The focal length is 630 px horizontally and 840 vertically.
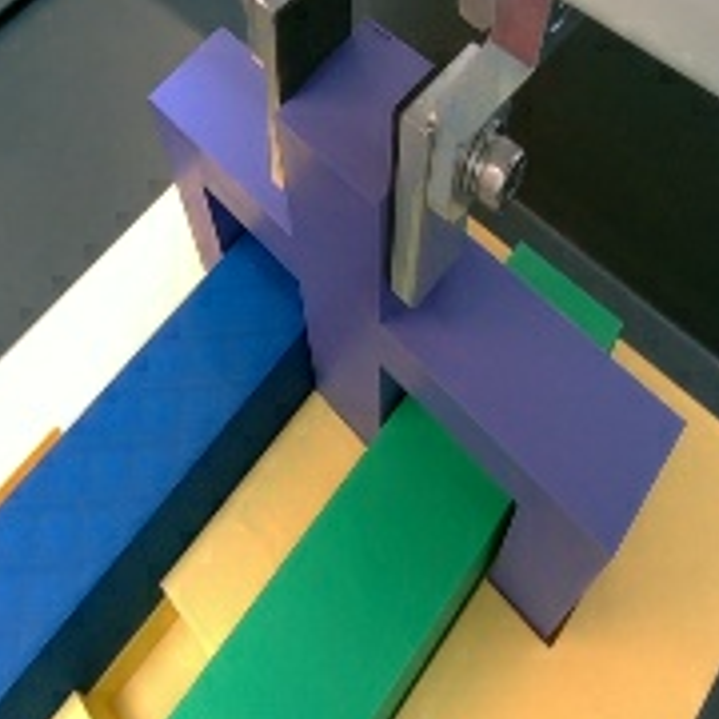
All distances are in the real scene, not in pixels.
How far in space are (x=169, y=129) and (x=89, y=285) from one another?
0.08 meters

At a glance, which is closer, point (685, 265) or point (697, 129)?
point (697, 129)

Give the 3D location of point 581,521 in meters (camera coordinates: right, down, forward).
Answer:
(0.046, 0.025, 0.132)

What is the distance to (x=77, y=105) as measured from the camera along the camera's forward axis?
1.180 ft

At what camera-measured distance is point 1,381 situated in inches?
8.90

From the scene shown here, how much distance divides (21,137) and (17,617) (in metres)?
0.26

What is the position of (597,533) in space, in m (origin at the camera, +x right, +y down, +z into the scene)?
(0.049, 0.027, 0.131)

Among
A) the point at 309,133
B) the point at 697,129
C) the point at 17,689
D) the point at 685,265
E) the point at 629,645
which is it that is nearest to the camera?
the point at 309,133

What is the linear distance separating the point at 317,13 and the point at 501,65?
0.04 meters

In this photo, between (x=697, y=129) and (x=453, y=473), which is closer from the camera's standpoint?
(x=453, y=473)

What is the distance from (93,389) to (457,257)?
5.52 inches

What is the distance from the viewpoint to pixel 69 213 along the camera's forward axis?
0.33m

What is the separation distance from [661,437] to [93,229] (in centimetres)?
28.3

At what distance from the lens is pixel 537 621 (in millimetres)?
179

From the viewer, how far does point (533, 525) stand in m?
0.15

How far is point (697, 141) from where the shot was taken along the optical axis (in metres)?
0.24

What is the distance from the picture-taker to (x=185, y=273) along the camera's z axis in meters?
0.24

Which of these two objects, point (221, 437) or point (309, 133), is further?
point (221, 437)

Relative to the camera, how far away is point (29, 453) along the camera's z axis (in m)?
0.21

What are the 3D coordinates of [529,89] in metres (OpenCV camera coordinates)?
(0.075, -0.090, 0.278)

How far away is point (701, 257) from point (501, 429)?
0.17 m

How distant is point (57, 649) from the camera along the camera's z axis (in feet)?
0.55

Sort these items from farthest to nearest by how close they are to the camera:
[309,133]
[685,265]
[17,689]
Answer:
1. [685,265]
2. [17,689]
3. [309,133]
